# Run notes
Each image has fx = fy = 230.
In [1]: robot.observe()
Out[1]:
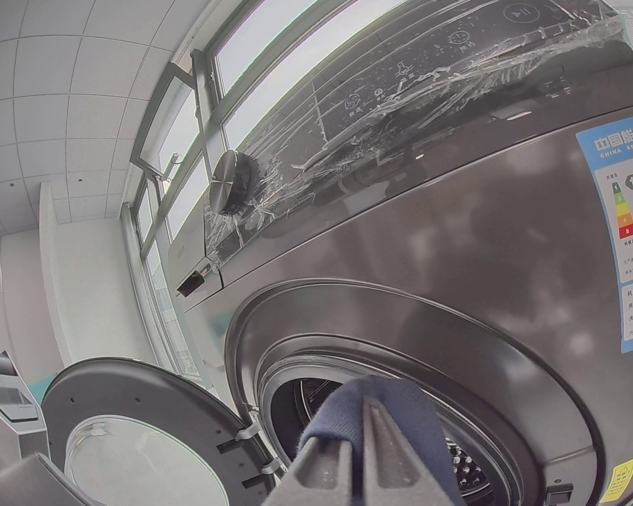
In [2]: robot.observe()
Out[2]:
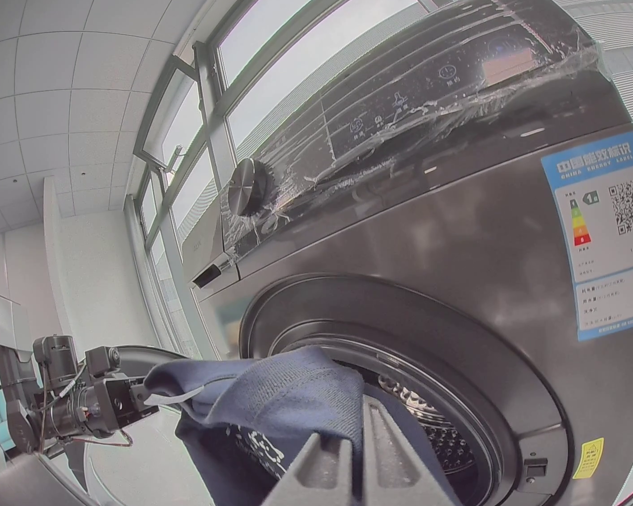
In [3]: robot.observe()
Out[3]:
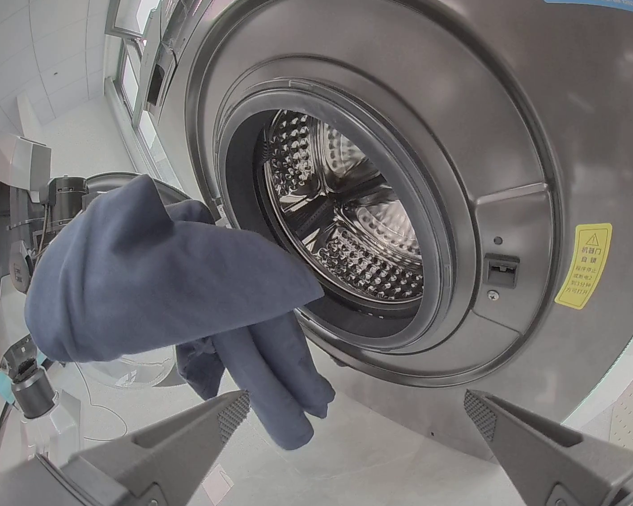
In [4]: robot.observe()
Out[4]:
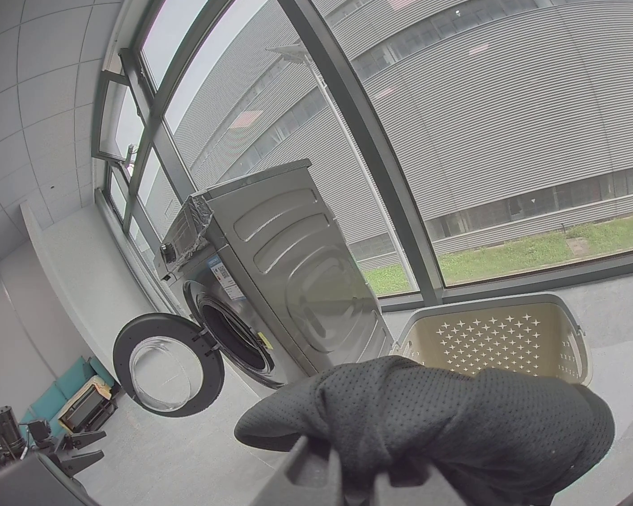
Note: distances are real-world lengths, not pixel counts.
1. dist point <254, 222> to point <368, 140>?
21.6 inches
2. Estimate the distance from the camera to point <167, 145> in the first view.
92.0 inches
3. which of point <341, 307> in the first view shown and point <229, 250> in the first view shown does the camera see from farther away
point <229, 250> in the first view shown
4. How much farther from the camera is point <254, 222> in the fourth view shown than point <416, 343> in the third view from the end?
14.5 inches
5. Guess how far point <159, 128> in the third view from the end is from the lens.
89.2 inches
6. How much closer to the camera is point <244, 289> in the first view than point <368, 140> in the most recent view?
22.8 inches
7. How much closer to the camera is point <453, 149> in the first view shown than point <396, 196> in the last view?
29.5 inches
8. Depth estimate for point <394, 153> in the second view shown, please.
5.3 inches
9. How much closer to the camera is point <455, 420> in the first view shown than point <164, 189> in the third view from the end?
96.9 inches
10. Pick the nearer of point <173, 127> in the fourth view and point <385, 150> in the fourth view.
point <385, 150> in the fourth view
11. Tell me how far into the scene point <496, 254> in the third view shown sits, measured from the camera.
4.4 inches
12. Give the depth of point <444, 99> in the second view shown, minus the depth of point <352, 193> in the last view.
-38.1 inches
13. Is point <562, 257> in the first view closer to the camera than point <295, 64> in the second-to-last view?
yes
